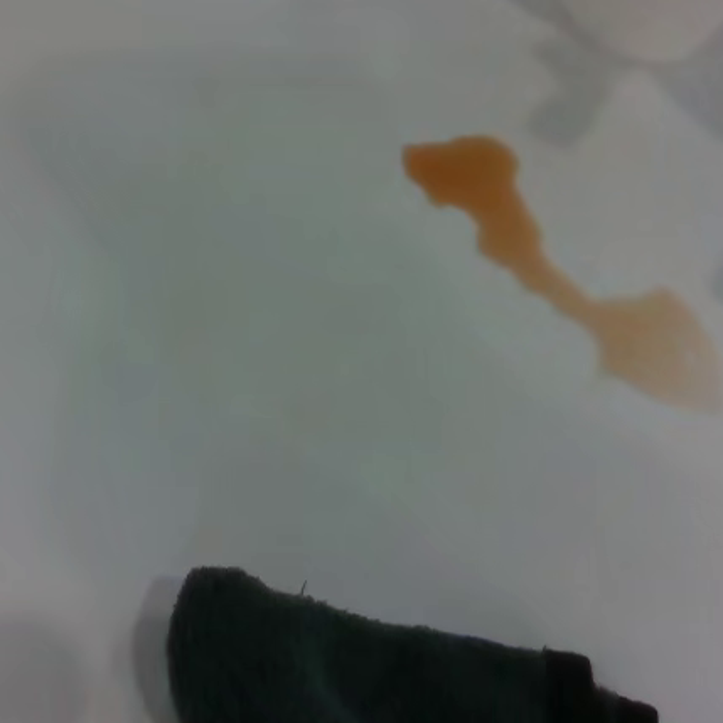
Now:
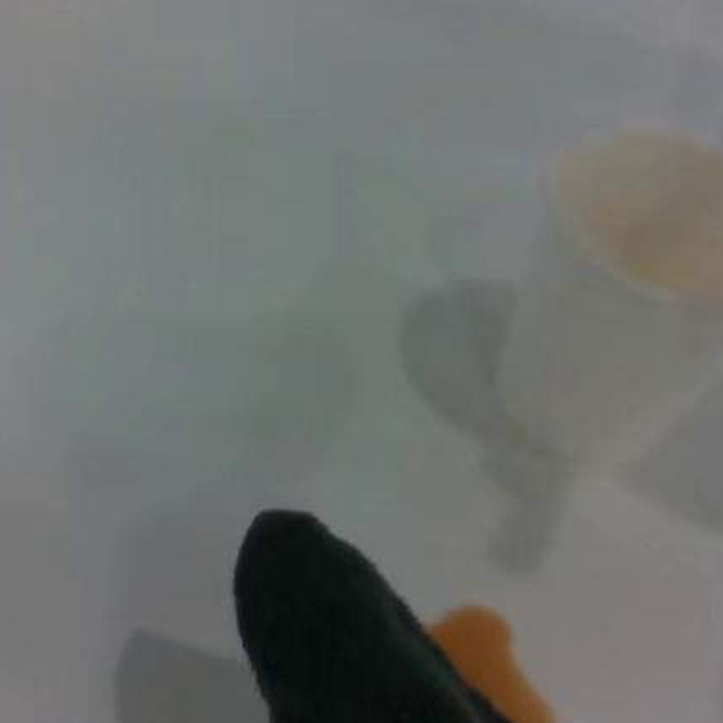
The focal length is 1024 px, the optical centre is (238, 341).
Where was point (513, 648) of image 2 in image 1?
[520, 175]
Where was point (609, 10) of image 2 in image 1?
out of view
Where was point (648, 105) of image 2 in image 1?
out of view
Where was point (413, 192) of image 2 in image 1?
out of view
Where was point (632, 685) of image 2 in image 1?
[621, 226]
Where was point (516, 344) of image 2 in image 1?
out of view
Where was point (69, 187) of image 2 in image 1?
out of view
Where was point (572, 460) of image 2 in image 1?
[615, 40]
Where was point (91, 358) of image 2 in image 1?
out of view
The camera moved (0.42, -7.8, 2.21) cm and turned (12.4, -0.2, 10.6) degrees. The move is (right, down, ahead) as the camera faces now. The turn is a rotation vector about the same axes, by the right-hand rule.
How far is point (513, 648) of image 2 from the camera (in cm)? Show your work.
Same point in image 1: (520, 175)
Lens distortion: small
Corrected for the turn = (520, 175) rotated by (-12.4, 0.2, -10.6) degrees = (505, 348)
Shift in y = 348 - 648 = -300 px
Pixels from centre = 348 - 341 = 7 px
Depth = (focal length × move down - pixels from centre × move ahead) / shift = (1024 × (-7.8) - 7 × 2.21) / (-300) = (-7987.2 - 15.47) / (-300) = -8002.67 / (-300) = 26.7 cm
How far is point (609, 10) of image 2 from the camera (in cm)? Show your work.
Same point in image 1: out of view, so can't triangulate
Depth ≈ 50.1 cm
